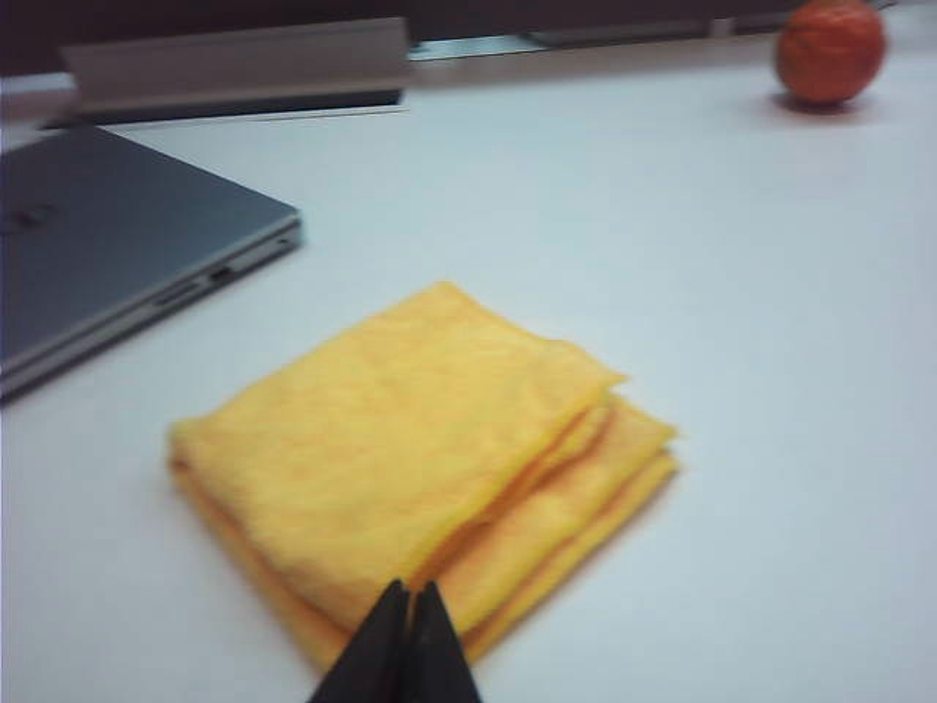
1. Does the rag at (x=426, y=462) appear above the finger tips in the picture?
yes
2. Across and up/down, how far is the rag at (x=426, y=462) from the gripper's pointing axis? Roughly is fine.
0.01 m to the left, then 0.08 m down
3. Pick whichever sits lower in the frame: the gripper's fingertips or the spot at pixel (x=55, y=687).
the spot at pixel (x=55, y=687)
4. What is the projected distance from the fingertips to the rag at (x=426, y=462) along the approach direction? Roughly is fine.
0.12 m
